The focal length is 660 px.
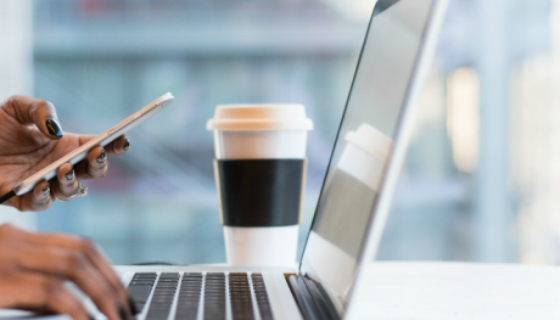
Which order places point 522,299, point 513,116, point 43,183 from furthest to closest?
point 513,116 → point 43,183 → point 522,299

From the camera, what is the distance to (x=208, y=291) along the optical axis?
490mm

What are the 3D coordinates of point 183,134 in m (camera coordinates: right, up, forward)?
(-0.31, 0.08, 2.13)

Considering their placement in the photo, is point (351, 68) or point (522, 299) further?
point (351, 68)

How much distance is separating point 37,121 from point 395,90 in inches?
16.5

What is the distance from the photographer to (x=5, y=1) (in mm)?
2169

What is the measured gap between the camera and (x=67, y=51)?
7.21 ft

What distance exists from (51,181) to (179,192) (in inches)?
56.5

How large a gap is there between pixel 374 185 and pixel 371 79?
0.52ft

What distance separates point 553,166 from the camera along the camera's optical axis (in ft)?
6.97

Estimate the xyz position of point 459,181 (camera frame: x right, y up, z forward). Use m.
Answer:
(0.58, -0.07, 2.17)

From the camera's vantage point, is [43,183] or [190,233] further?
[190,233]

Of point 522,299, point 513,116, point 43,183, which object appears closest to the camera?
point 522,299

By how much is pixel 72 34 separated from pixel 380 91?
1892 mm

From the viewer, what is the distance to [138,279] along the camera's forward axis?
1.79 ft

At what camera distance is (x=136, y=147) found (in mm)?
2153

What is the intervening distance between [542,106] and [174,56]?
118 cm

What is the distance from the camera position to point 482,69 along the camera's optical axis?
7.06 ft

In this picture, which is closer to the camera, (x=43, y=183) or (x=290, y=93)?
(x=43, y=183)

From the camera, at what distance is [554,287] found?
0.62 metres

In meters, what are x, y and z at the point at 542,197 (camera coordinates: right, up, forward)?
(0.84, -0.12, 2.15)

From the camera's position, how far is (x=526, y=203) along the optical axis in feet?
7.06

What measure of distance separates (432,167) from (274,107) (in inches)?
61.2
